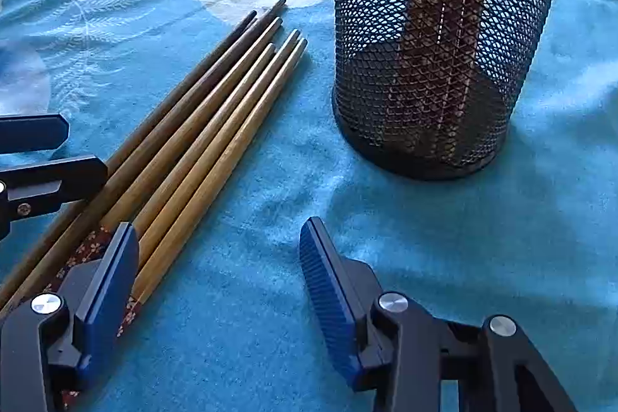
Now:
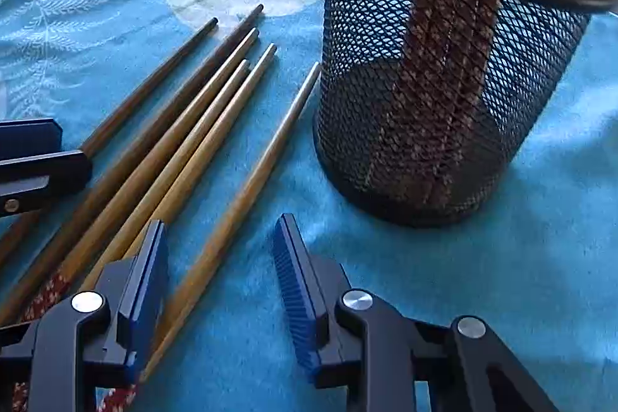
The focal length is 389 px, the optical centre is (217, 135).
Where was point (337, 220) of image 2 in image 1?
[354, 173]
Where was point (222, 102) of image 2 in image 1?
[249, 80]
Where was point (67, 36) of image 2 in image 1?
[107, 30]
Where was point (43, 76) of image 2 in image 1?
[85, 64]
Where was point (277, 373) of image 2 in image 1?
[302, 310]
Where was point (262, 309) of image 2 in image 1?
[288, 252]
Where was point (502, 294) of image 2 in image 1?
[512, 241]
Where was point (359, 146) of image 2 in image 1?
[371, 102]
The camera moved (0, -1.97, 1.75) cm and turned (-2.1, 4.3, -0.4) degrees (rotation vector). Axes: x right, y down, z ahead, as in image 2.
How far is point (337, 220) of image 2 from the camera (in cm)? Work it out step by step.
Same point in image 1: (354, 173)
Lens distortion: too large to triangulate
Estimated depth ≈ 13.0 cm
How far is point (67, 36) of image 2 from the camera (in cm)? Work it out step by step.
Same point in image 1: (107, 30)
Lens distortion: too large to triangulate
Estimated depth ≈ 22.3 cm
